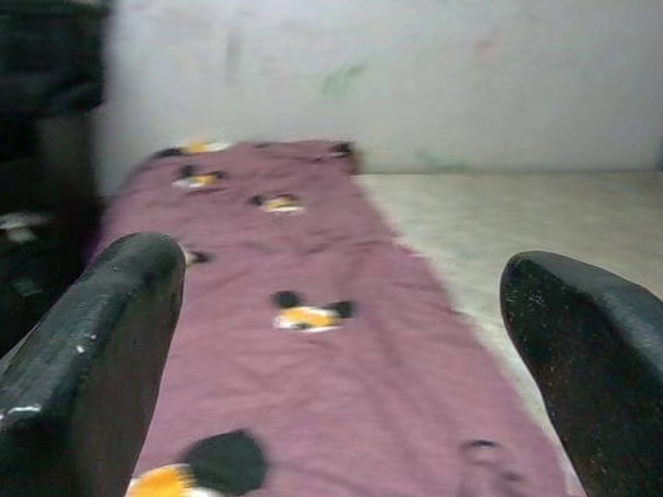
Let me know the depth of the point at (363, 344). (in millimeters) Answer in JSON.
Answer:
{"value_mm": 727}
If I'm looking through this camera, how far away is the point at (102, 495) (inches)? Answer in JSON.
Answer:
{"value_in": 2.7}
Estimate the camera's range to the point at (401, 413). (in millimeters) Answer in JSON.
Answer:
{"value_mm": 598}
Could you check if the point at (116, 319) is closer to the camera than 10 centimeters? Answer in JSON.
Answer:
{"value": true}
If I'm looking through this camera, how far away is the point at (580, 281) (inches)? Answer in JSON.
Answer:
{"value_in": 3.2}
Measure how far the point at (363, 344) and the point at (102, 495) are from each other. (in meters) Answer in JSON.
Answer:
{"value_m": 0.671}
